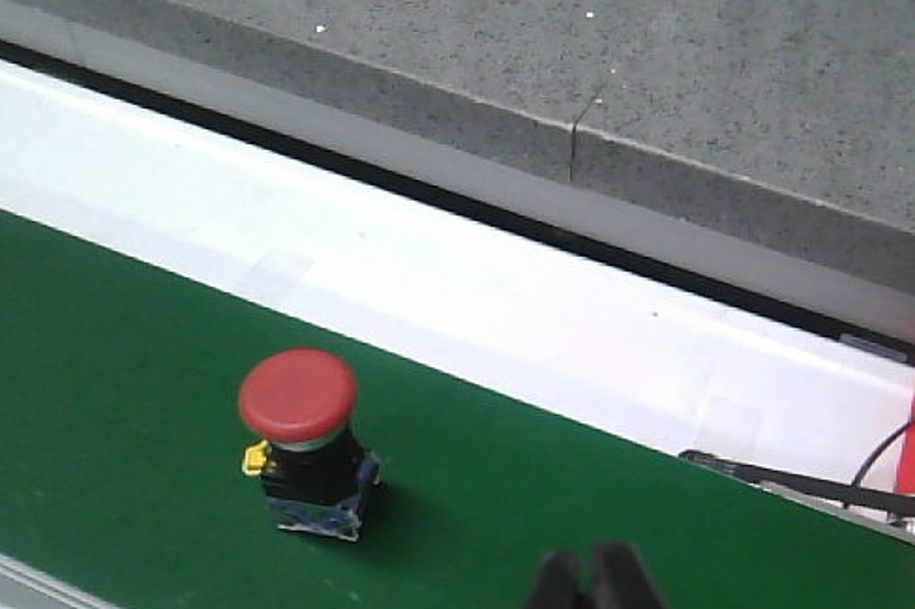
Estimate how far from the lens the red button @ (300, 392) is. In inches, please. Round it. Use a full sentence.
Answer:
Measured from the camera, the red button @ (300, 392) is 12 in away.
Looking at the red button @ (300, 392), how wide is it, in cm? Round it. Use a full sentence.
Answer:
Measured across, the red button @ (300, 392) comes to 4 cm.
